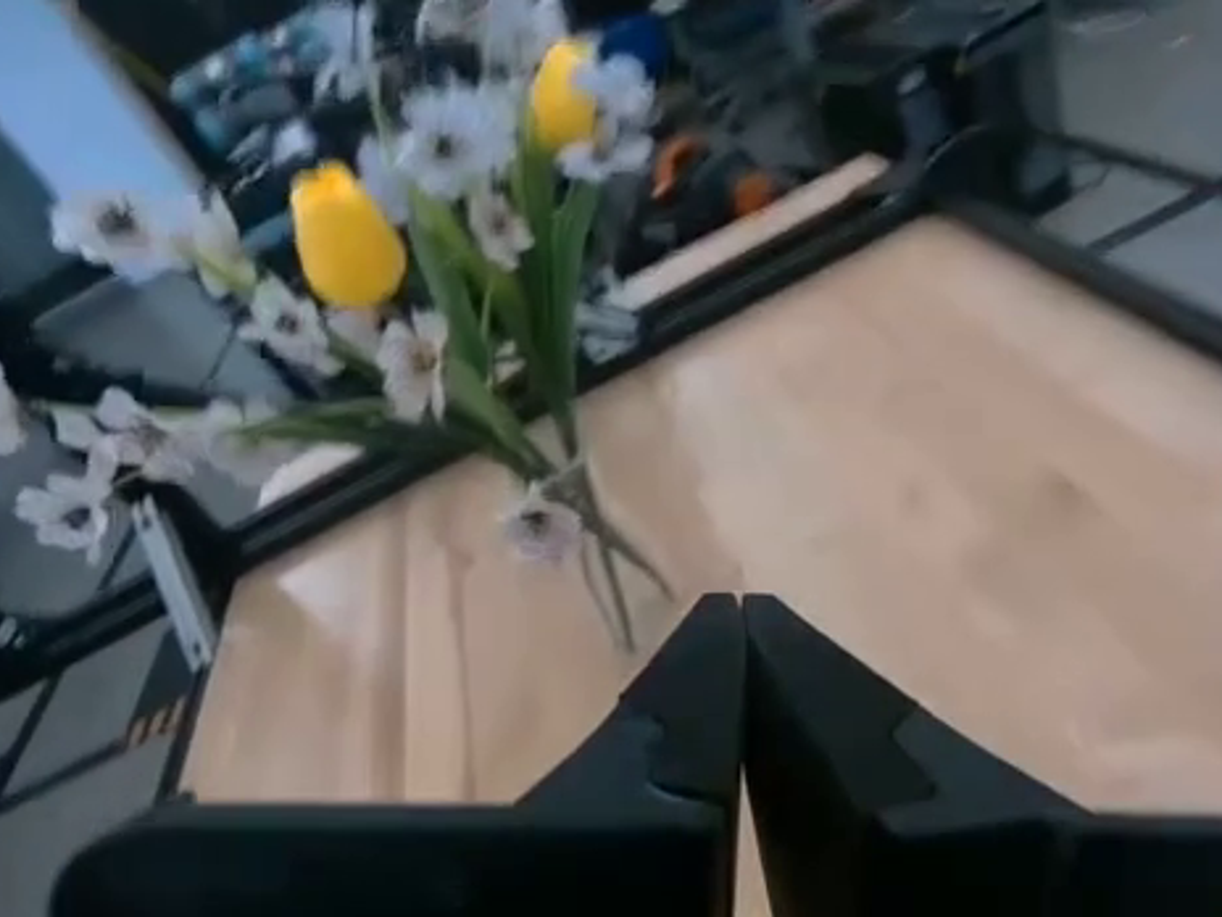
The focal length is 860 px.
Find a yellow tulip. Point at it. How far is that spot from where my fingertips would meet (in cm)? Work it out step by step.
Where the fingertips would meet: at (748, 625), depth ≈ 10.9 cm
Yellow tulip: at (354, 259), depth ≈ 29.1 cm
Ahead = object depth - fingertip depth = 29.1 - 10.9 = 18.2 cm
Right of the fingertips ≈ -11.7 cm
Down from the fingertips ≈ -9.4 cm
Straight-line distance = √(ahead² + right² + down²) = √(18.2² + (-11.7)² + (-9.4)²) = 23.6 cm
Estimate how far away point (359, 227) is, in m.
0.29
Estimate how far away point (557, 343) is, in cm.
34.0
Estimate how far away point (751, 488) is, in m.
0.58
